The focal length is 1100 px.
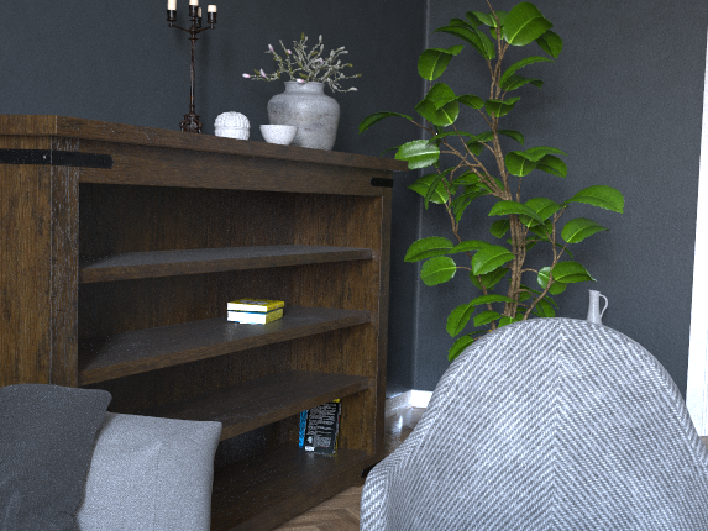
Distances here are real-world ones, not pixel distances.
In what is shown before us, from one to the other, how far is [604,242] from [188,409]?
2.45 m

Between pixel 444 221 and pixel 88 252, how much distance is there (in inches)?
102

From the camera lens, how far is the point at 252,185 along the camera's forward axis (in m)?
3.11

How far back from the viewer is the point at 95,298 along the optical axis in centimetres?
312

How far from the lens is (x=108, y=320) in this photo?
3170 mm

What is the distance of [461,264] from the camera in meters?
5.37

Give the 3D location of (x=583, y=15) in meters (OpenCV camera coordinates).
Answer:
(1.07, -1.16, 5.06)

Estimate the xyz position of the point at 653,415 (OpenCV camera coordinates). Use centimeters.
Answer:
(54, 27, 193)

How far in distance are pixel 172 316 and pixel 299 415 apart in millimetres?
907

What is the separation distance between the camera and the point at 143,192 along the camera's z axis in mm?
3296

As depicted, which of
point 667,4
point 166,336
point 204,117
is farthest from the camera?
point 667,4

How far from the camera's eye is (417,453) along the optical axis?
191cm

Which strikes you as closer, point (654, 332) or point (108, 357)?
point (108, 357)

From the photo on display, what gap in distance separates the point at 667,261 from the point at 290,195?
1877 millimetres

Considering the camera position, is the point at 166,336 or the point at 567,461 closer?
the point at 567,461

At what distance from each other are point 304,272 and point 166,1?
3.82ft

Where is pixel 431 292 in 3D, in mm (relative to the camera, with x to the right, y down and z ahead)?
(387, 132, 5434)

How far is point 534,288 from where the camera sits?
5.21 metres

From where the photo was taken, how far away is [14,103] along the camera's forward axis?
9.39 ft

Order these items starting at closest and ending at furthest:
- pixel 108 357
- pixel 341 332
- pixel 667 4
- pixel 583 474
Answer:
pixel 583 474 < pixel 108 357 < pixel 341 332 < pixel 667 4

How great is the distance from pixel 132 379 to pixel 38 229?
101 centimetres

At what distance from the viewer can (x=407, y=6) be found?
5.17 meters

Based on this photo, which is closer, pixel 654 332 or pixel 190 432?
pixel 190 432
